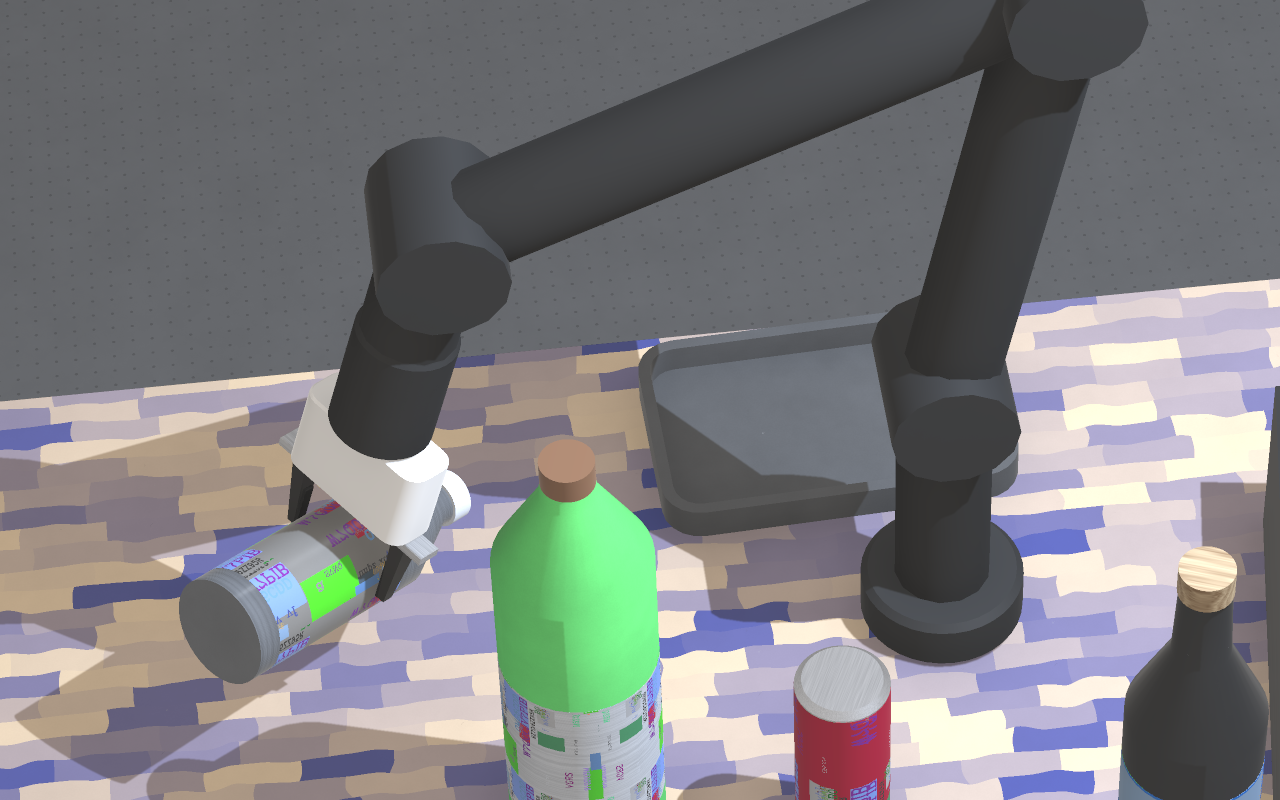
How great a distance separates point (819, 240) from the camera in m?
4.077

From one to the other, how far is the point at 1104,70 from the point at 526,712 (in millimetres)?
474

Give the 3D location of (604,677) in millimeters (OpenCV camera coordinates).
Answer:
(-19, 148, 2779)

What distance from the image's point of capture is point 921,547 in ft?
9.718

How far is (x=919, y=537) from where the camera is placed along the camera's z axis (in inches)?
116.39

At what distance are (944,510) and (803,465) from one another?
19.2cm

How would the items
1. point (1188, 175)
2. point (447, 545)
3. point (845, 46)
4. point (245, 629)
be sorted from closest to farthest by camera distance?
point (845, 46) < point (245, 629) < point (447, 545) < point (1188, 175)

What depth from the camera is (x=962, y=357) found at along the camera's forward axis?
2838 mm

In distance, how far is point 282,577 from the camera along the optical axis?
2.882 meters

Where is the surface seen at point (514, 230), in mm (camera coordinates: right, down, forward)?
(-66, -89, 2738)

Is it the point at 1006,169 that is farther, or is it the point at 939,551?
the point at 939,551

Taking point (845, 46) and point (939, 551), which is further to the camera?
point (939, 551)

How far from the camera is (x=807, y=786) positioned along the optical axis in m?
2.877

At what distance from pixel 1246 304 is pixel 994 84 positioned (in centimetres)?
52.8

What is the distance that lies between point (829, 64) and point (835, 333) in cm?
49.9

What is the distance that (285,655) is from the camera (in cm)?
289.0

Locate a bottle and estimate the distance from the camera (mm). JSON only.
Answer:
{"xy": [578, 640], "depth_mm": 2751}

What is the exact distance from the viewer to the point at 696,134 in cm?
270.2
